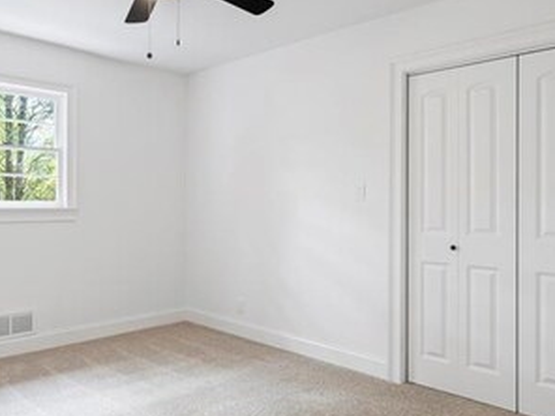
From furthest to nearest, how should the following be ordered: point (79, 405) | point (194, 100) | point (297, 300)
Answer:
1. point (194, 100)
2. point (297, 300)
3. point (79, 405)

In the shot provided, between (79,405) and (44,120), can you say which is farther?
(44,120)

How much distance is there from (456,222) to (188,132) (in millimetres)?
2718

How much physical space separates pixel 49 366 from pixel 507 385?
3.03m

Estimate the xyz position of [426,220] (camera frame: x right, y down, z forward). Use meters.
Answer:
(0.95, 0.08, 3.69)

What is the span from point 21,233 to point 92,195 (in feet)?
2.44

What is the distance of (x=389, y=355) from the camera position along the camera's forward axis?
12.3 feet

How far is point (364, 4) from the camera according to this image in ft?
11.5

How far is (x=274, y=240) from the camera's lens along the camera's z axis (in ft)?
14.6

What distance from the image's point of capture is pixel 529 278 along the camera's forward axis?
10.9 feet

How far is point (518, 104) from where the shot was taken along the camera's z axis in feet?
10.9

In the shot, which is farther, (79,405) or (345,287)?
(345,287)

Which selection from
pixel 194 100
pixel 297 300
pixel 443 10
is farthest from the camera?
pixel 194 100

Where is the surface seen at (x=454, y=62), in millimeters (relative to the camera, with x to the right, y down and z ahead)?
(1087, -944, 3523)

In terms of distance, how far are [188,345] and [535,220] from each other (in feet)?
8.76

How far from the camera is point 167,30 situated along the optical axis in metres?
3.71

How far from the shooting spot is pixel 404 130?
373 cm

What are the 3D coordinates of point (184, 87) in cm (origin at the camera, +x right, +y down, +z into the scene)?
(-100, -126, 510)

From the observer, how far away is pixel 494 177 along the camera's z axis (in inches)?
135

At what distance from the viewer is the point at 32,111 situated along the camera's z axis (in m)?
3.90

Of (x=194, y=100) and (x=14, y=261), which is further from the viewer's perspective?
(x=194, y=100)

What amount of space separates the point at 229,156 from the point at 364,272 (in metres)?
1.69

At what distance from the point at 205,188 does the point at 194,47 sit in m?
1.40
